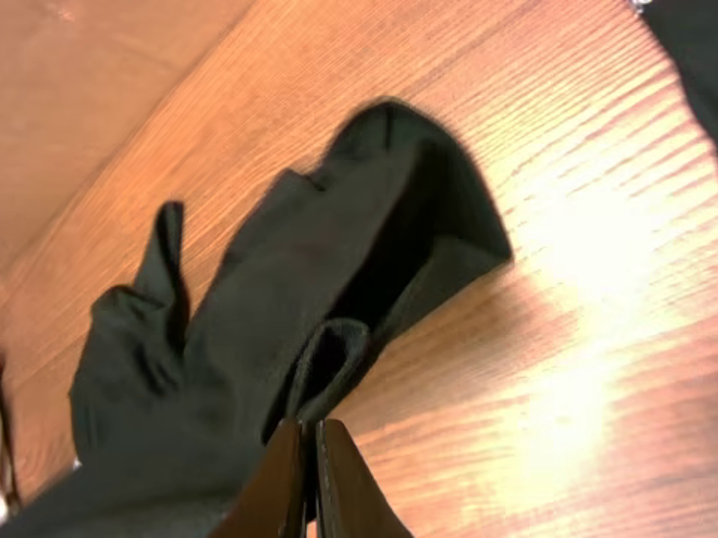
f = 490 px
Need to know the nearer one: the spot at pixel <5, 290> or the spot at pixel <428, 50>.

The spot at pixel <428, 50>.

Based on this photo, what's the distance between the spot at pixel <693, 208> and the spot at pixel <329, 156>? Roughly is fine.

About 232 mm.

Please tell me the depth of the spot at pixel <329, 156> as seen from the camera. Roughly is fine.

About 378 mm.

